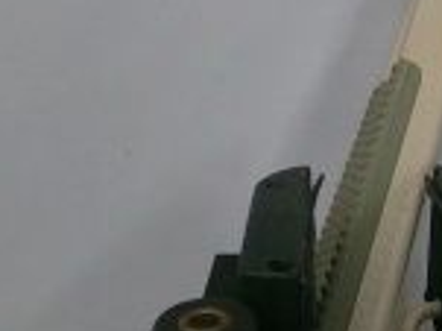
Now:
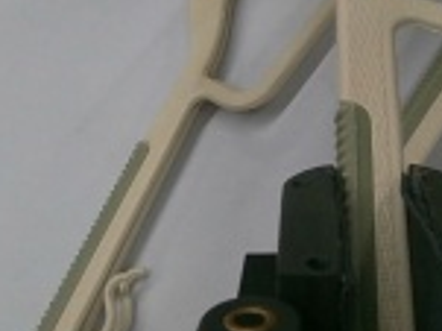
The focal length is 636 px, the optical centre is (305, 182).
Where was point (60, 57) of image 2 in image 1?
out of view
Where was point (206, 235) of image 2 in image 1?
out of view
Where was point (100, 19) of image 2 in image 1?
out of view
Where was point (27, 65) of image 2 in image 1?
out of view
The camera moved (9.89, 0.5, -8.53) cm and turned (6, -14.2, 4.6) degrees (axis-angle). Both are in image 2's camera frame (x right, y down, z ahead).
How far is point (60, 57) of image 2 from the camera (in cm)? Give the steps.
Match in image 1: out of view, so can't triangulate
Depth by eye ~ 25.0 cm
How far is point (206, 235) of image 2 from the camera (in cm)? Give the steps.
Match in image 1: out of view, so can't triangulate
Depth by eye ~ 19.6 cm
